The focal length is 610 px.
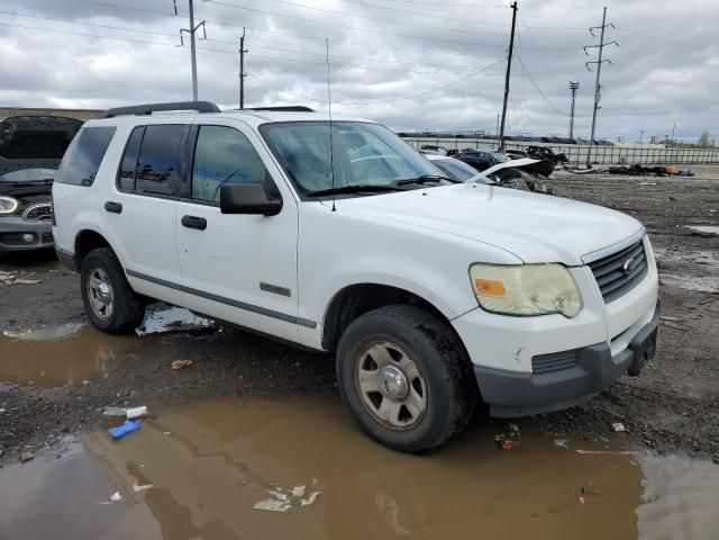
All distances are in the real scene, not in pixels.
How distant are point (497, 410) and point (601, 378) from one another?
525 mm

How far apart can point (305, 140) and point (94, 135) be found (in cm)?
246

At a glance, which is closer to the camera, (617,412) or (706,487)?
(706,487)

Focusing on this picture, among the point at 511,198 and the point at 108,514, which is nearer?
the point at 108,514

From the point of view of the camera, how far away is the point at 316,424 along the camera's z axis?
3.80m

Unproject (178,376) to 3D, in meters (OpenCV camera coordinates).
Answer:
(-1.37, 0.80, 4.60)

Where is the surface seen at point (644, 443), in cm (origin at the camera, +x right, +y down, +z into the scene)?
(163, 99, 348)

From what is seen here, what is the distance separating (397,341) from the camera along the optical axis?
3.19 meters

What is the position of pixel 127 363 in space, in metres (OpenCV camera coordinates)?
(-1.85, 0.75, 4.88)

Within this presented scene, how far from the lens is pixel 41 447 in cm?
359

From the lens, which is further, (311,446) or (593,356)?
(311,446)

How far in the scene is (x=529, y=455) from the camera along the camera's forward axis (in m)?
3.41

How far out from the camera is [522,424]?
376cm

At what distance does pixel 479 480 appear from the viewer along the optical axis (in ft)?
10.4

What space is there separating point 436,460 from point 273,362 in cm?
187

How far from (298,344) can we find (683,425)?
7.80ft

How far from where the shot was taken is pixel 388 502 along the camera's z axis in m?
2.98

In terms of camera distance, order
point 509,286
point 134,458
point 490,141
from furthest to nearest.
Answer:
point 490,141 > point 134,458 > point 509,286

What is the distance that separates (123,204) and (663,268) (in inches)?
267

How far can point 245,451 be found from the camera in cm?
349

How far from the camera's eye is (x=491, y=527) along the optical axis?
110 inches

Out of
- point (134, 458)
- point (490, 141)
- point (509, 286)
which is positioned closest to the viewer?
point (509, 286)

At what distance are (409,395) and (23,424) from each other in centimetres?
249
